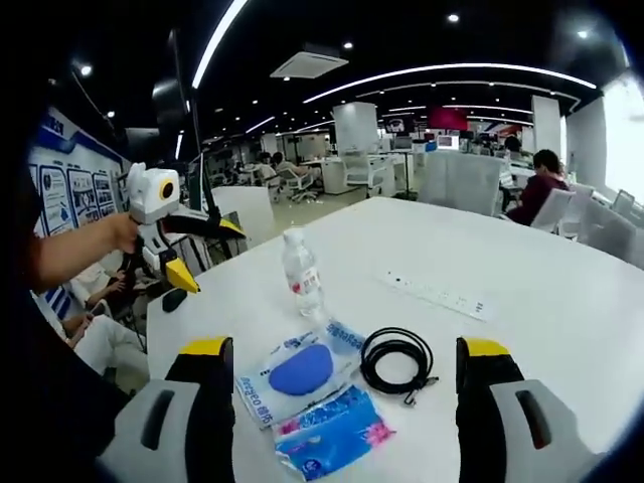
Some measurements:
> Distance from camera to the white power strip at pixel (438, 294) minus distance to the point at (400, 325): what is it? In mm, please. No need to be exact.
59mm more distance.
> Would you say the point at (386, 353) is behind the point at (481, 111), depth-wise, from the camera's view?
no
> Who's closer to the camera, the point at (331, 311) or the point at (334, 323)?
Pretty sure it's the point at (334, 323).
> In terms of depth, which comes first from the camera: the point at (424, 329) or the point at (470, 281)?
It's the point at (424, 329).
